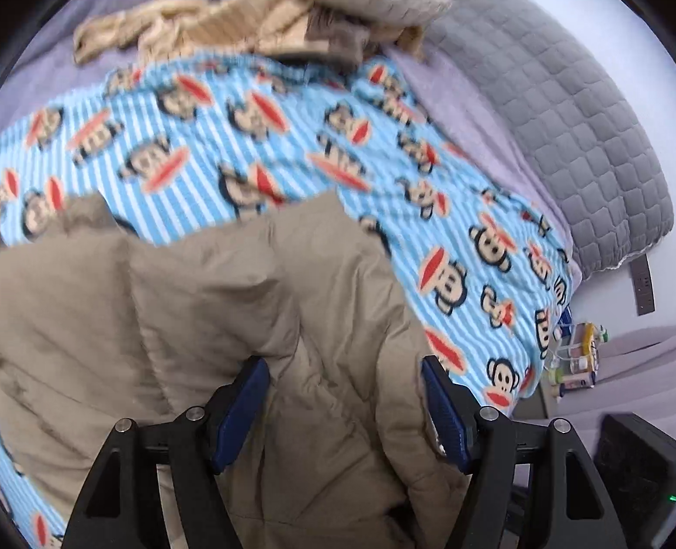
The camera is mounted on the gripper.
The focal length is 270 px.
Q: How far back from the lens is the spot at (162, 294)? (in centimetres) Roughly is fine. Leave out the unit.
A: 11
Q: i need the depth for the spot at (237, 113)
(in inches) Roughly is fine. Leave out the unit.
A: 10
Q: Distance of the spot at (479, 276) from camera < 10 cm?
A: no
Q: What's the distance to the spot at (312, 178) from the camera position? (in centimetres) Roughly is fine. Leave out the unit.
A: 27
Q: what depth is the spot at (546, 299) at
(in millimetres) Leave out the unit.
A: 343
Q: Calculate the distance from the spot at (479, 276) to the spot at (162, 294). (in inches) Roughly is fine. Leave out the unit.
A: 14
